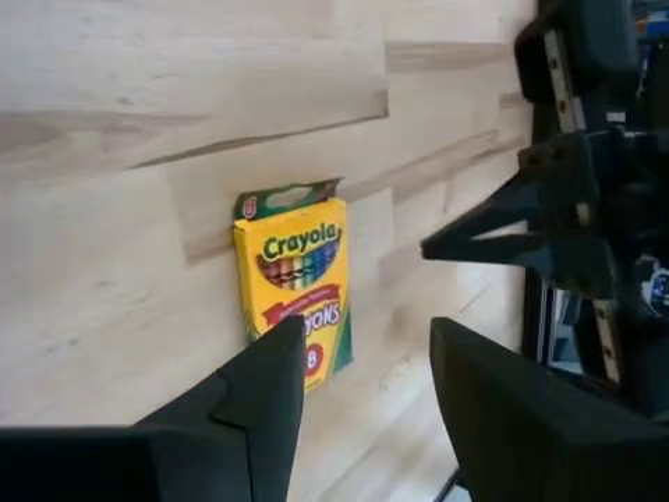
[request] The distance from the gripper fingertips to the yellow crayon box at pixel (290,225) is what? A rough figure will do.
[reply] Distance is 11 centimeters.
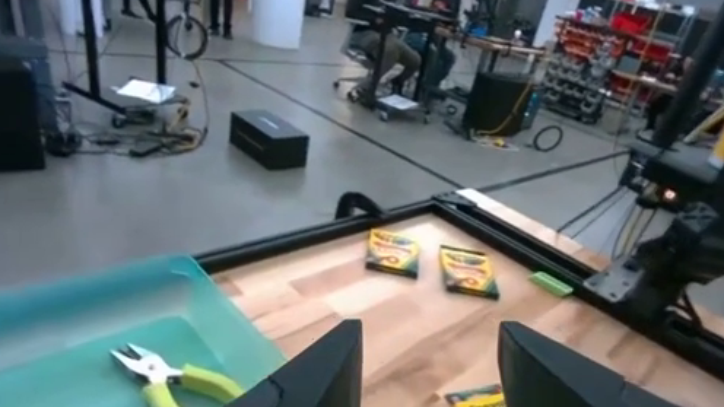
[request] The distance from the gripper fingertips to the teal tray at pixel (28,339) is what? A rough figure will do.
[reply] Distance is 43 centimeters.
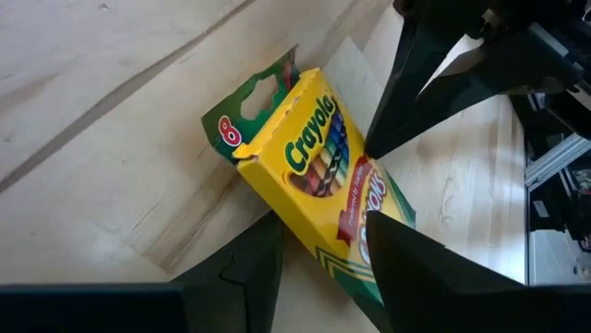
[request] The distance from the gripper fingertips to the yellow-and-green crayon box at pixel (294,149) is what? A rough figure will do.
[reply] Distance is 3 centimeters.
